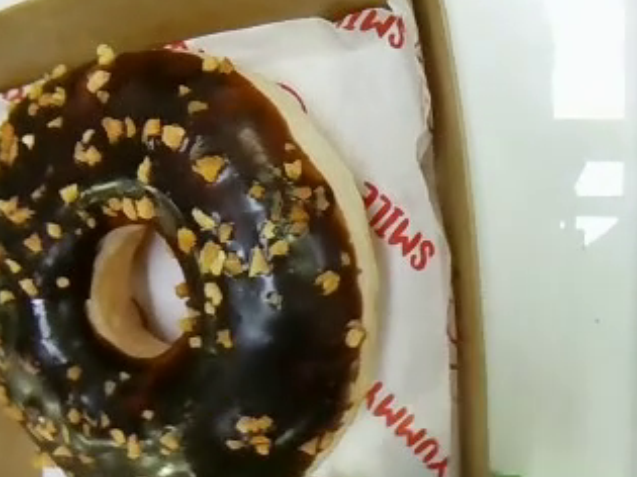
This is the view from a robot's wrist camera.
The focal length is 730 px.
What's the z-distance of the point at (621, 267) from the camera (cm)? 13.4 cm
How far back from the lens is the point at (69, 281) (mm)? 136 mm
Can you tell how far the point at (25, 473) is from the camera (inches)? 6.9 in
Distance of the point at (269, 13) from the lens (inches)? 5.6 in
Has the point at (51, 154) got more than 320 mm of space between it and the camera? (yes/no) No
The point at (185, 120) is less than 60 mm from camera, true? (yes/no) No
